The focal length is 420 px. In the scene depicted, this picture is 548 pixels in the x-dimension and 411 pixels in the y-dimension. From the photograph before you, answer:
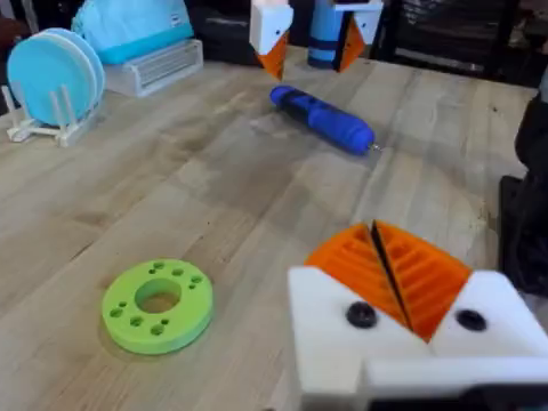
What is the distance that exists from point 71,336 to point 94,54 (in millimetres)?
408

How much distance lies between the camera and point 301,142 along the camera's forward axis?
601 millimetres

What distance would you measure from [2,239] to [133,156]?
0.18 meters

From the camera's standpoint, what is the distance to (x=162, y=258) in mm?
402

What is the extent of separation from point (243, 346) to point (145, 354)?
76mm

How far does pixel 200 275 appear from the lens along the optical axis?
0.36 m

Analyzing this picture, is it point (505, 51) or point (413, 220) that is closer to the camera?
point (413, 220)

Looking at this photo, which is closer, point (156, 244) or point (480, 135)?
point (156, 244)

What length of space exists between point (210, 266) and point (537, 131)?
12.77 inches

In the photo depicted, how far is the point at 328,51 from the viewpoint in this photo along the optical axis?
0.83m

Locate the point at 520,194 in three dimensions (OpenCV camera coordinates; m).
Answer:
(0.259, -0.011, 0.438)

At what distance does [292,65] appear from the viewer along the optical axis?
858mm

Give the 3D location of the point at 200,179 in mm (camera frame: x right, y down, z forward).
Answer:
(-91, -32, 512)

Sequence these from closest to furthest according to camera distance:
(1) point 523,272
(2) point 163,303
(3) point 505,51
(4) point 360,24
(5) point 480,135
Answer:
(2) point 163,303 → (1) point 523,272 → (4) point 360,24 → (5) point 480,135 → (3) point 505,51

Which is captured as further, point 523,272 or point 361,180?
point 361,180

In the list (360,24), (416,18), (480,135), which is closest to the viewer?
(360,24)

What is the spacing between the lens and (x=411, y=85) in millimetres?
800

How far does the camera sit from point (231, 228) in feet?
1.45

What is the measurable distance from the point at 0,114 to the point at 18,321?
2628mm

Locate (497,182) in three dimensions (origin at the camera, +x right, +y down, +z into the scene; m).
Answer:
(0.290, -0.030, 0.540)

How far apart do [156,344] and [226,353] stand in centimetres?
5.4

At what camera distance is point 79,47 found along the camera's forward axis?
22.03 inches

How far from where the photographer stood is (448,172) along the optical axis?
1.811ft
